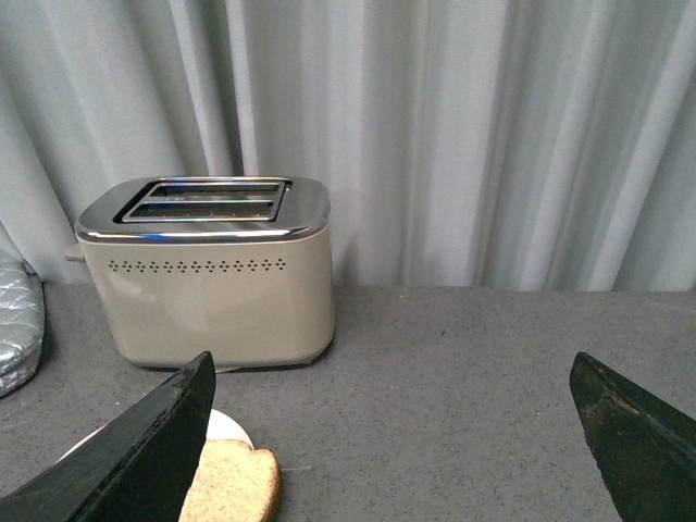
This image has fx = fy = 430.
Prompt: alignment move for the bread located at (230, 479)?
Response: The move is 105 mm left and 255 mm down.

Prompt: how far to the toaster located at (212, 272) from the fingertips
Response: Approximately 342 mm.

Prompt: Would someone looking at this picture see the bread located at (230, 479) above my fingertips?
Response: No.

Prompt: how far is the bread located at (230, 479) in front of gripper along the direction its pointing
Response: Roughly 140 mm ahead of the tips.

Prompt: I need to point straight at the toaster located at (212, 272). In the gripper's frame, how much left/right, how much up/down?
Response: In the gripper frame, pointing the fingers straight at the toaster located at (212, 272) calls for a shift of 139 mm left and 142 mm down.

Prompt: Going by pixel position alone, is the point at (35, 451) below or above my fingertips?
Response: The point at (35, 451) appears below the fingertips in the 2D image.

